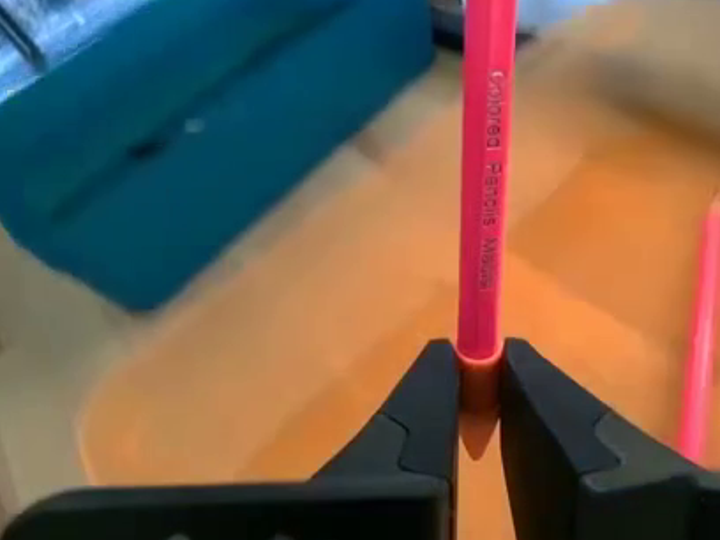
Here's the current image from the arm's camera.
1. quick check: the point at [615, 496] or the pink pencil located at [489, 179] closer to cam?
I'd say the point at [615, 496].
2. I need the actual distance from the pink pencil located at [489, 179] to the point at [133, 191], not the on-screen one.
Around 219 mm, point to point.
3. Which would the camera see as farther away: the point at [292, 182] or the point at [436, 466]?
I think the point at [292, 182].
4. Less than 110 mm between the lens and the point at [133, 191]? Write 1 for yes and 0 for no.
0
5. Check whether the point at [382, 11] lies at a greater depth than the point at [530, 177]. Write 1 for yes and 0 for no.
1
6. I'm checking: the point at [710, 251] further than 97 mm from the camera? Write 1 for yes and 0 for no.
1
7. how far between the point at [530, 177] and the point at [710, 251]
Around 88 mm.
